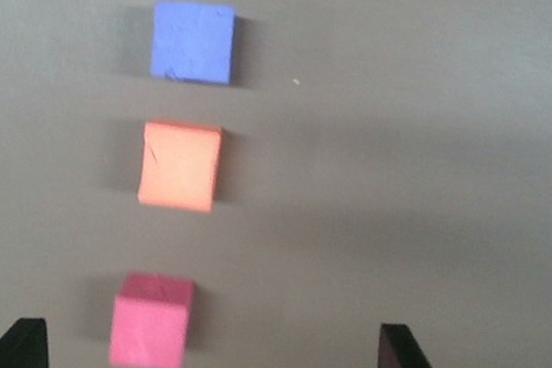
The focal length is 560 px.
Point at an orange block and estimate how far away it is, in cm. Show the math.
Pixel: (180, 165)
Opposite edges: (174, 207), (184, 124)
Apparent size = √((184 - 174)² + (207 - 124)²) = 84 px
Real size ≈ 6.7 cm
Distance = focal length · real size / apparent size = 560 · 6.7 / 84 = 44.7 cm
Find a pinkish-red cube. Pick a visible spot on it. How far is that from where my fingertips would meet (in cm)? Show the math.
Where the fingertips would meet: pixel (214, 354), depth ≈ 16.4 cm
Pinkish-red cube: pixel (149, 323), depth ≈ 46.7 cm
Ahead = object depth - fingertip depth = 46.7 - 16.4 = 30.3 cm
Right of the fingertips ≈ -7.2 cm
Down from the fingertips ≈ 8.9 cm
Straight-line distance = √(ahead² + right² + down²) = √(30.3² + (-7.2)² + 8.9²) = 32.4 cm
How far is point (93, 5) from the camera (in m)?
0.48
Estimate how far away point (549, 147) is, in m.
0.51
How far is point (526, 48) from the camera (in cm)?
50.1
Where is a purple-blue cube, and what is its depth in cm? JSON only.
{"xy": [193, 42], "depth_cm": 43.3}
